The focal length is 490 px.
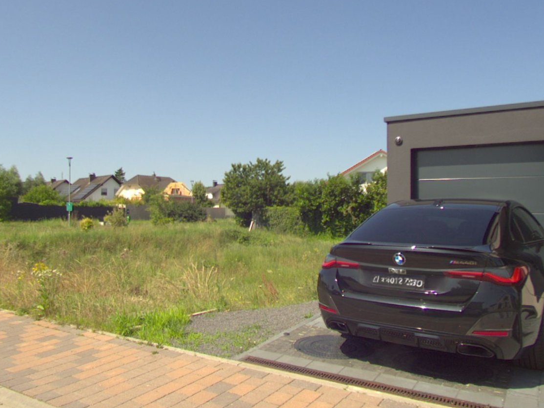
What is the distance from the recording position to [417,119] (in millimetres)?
8704

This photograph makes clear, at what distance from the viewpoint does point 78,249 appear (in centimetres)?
2073

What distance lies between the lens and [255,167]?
46489 millimetres

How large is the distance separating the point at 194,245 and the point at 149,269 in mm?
11643

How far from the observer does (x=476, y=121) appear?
824cm

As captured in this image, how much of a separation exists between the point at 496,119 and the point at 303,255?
70.7 ft

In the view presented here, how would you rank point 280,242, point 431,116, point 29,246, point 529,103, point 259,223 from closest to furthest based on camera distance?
point 529,103
point 431,116
point 29,246
point 280,242
point 259,223

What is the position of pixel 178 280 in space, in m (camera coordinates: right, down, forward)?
(-3.28, 2.59, 16.73)

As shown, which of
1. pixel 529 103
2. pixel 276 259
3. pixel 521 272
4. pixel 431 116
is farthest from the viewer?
pixel 276 259

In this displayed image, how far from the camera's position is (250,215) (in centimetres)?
4876

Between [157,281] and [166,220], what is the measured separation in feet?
55.0

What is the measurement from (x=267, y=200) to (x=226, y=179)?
4662mm

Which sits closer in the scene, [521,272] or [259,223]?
[521,272]

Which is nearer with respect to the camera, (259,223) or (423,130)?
(423,130)

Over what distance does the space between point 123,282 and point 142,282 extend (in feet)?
4.03

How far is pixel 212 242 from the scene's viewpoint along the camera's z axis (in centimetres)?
3166

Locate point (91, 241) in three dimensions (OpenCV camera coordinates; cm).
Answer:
(-866, 178, 2245)

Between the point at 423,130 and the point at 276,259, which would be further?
the point at 276,259

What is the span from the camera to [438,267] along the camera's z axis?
401 centimetres

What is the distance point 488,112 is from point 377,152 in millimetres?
47522

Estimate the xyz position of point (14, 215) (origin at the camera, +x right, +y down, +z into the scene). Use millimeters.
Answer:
(-23437, 1076, 41610)

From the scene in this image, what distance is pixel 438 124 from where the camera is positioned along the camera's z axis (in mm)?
8558

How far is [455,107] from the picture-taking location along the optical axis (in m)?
8.27
